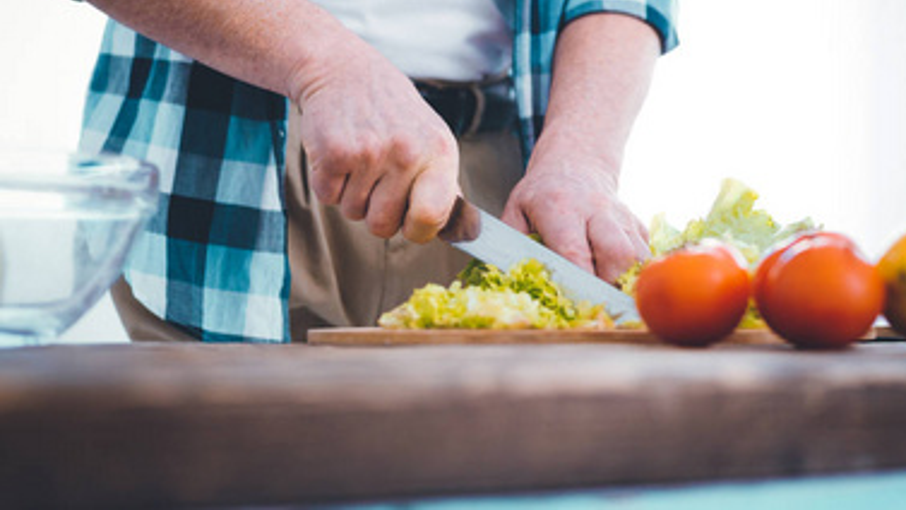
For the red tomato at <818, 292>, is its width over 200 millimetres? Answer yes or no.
No

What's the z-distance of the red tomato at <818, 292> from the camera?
In camera coordinates, the red tomato at <818, 292> has a depth of 863 millimetres.

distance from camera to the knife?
Along the camera's viewing axis, the knife is 1118 millimetres out.

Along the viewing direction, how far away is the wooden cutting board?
The wooden cutting board appears at a camera distance of 987 millimetres.

